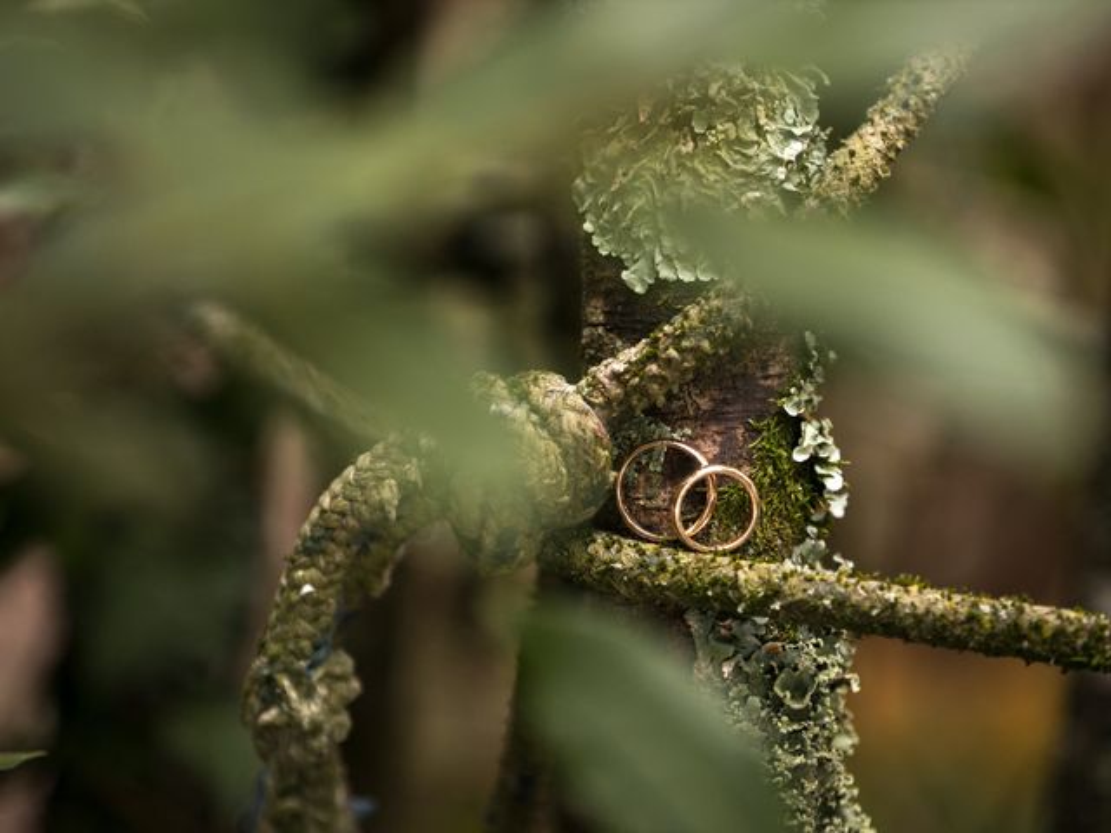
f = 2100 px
How long would the blurred green leaf seen at [924, 327] be if I held it up to a ruler (cm)? Answer: 5.9
Give the true size of the pair of gold rings seen at [683, 495] along its longest axis. (Unit: cm) Answer: 3.1
Estimate, in the real 3D scene, the distance from the pair of gold rings seen at [683, 495] to the blurred green leaf seen at [924, 327]. (Unit: cm) Answer: 17.8
Across, is the interlocking ring seen at [698, 519] bigger than 4.3 cm? Answer: Nope
narrower than 5.5 cm, the knot on branch seen at [535, 471]? Answer: Yep
So how far is the interlocking ring seen at [698, 519] from the knot on branch seen at [535, 471] (cm)? Answer: 4.1
